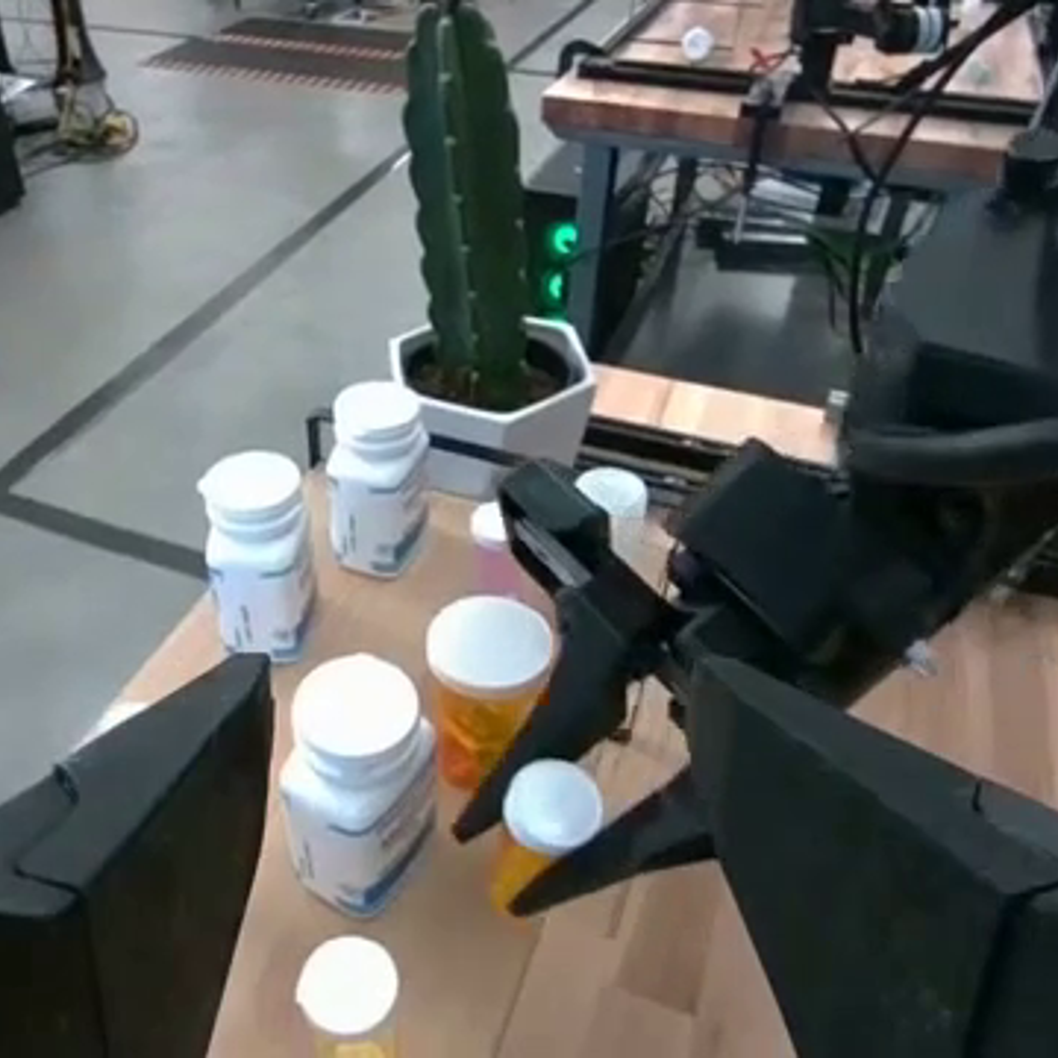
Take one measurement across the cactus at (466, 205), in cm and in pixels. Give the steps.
Actual size ≈ 6.2 cm
Edge pixels: (420, 211), (522, 199)
Size in pixels = √((522 − 420)² + (211 − 199)²) = 103 px
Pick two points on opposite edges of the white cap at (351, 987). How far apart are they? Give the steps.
Actual size ≈ 2.4 cm
Edge pixels: (304, 972), (391, 1001)
Size in pixels = √((391 − 304)² + (1001 − 972)²) = 92 px
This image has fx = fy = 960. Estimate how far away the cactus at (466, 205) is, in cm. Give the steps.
Depth = focal length × actual size ÷ size in pixels = 960 × 6.2 ÷ 103 = 57.8 cm
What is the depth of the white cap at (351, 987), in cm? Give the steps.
Depth = focal length × actual size ÷ size in pixels = 960 × 2.4 ÷ 92 = 25.0 cm
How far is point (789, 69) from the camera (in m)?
1.628
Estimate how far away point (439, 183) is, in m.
0.559
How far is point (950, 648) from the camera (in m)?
0.626
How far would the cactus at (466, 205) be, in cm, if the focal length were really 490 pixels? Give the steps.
Depth = focal length × actual size ÷ size in pixels = 490 × 6.2 ÷ 103 = 29.5 cm
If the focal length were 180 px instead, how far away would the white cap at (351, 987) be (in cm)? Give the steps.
Depth = focal length × actual size ÷ size in pixels = 180 × 2.4 ÷ 92 = 4.7 cm
